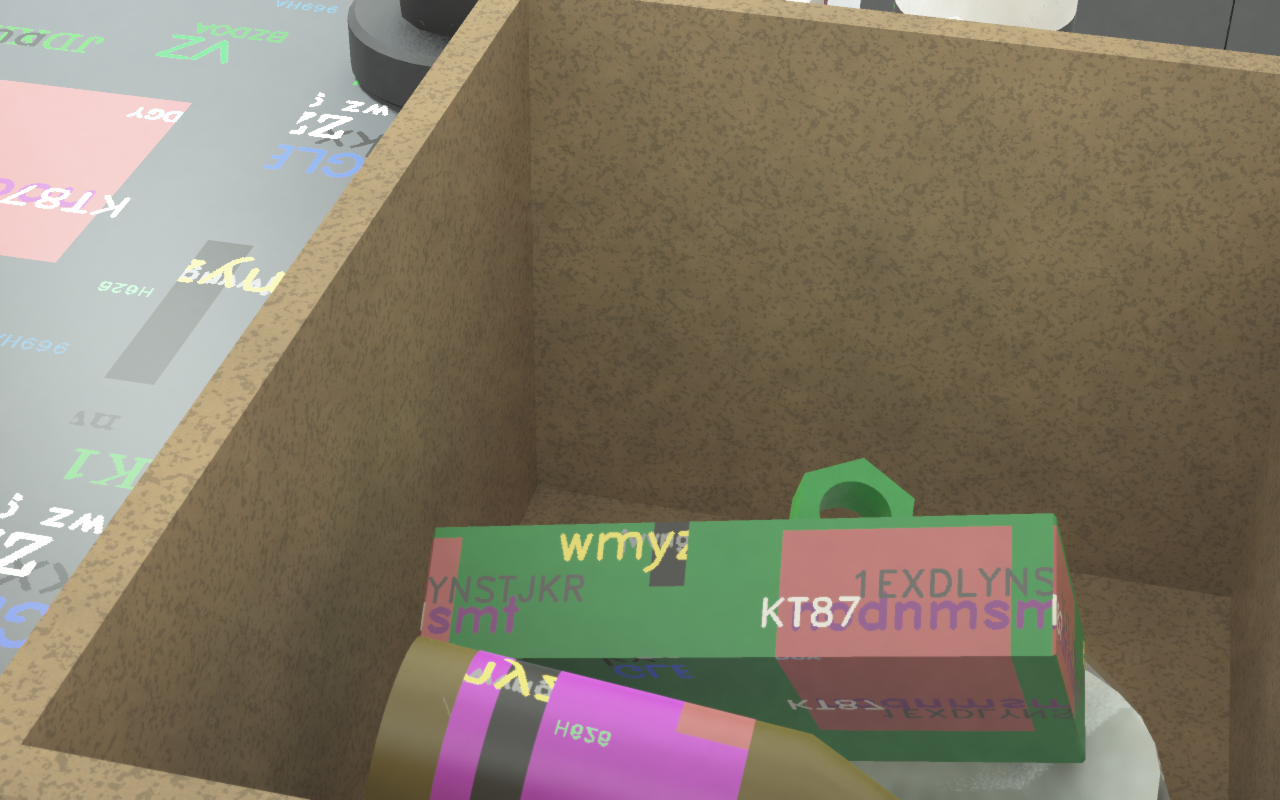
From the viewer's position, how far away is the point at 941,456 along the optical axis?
31.05 inches

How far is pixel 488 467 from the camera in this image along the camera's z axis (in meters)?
0.761

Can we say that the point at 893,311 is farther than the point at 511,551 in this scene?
Yes

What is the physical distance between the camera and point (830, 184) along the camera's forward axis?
73.3cm

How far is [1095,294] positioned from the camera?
734 mm

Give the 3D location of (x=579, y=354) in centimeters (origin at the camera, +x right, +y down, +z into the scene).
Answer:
(-2.3, -1.7, 80.1)

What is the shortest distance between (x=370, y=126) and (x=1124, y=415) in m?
0.486

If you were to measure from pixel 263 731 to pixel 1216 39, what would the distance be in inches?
73.63

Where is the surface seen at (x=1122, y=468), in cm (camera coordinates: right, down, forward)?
(17.8, 2.5, 77.3)

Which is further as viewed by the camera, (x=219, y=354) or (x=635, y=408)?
(x=219, y=354)

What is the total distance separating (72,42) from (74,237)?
21.4 cm

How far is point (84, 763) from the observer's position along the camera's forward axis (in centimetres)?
41.7

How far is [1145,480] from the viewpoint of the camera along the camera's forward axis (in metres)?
0.773

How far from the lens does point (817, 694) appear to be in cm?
55.3

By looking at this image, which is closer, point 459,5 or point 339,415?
point 339,415

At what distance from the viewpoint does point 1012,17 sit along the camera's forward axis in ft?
2.767

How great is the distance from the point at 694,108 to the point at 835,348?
107 mm
